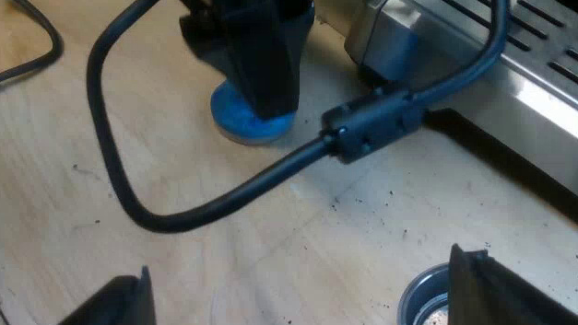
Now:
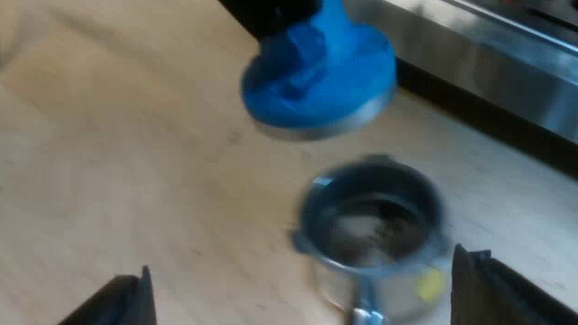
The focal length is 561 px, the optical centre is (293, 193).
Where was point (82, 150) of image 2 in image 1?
[182, 193]
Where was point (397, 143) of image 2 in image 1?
[498, 234]
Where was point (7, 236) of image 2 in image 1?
[106, 275]
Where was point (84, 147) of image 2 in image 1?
[184, 190]
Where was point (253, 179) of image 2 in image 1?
[349, 251]
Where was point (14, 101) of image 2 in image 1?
[117, 129]
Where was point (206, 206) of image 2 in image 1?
[302, 274]
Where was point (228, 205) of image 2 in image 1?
[323, 276]
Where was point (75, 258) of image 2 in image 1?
[171, 309]
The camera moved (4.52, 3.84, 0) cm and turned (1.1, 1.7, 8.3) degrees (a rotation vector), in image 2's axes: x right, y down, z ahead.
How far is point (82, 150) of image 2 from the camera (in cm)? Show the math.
Same point in image 1: (182, 193)
Lens distortion: small
With the camera's turn undone = (182, 193) rotated by (-1.1, -1.7, -8.3) degrees = (167, 221)
Parallax in x = 167 − 82 = 85 px
Pixels from centre = 167 − 293 = -126 px
Depth = (focal length × move right − pixels from centre × move ahead) / parallax = (561 × 4.52 − (-126) × 0) / 85 = (2535.72 − 0) / 85 = 2535.72 / 85 = 29.8 cm
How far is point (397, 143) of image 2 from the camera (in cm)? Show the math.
Same point in image 1: (498, 234)
Lens distortion: small
With the camera's turn undone = (498, 234) rotated by (-1.1, -1.7, -8.3) degrees = (484, 216)
Parallax in x = 484 − 397 = 87 px
Pixels from centre = 484 − 293 = 191 px
Depth = (focal length × move right − pixels from centre × move ahead) / parallax = (561 × 4.52 − 191 × 0) / 87 = (2535.72 − 0) / 87 = 2535.72 / 87 = 29.1 cm
